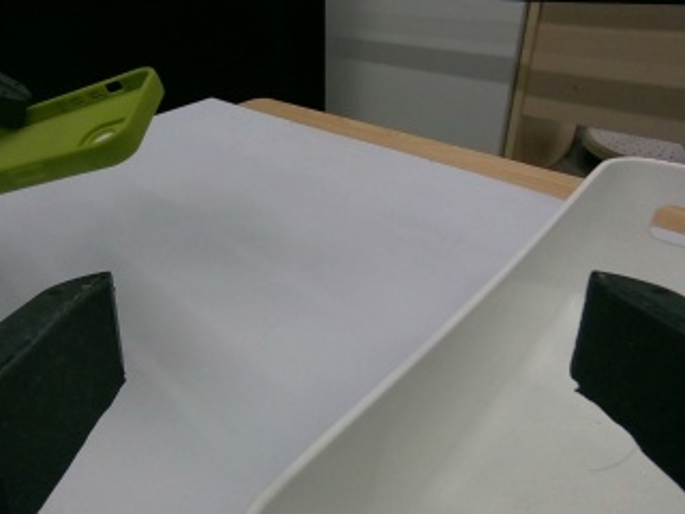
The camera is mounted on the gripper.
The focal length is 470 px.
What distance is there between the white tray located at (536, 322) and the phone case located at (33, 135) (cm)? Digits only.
29.8
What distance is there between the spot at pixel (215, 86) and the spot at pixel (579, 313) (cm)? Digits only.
125.1
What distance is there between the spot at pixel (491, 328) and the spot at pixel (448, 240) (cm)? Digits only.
18.5
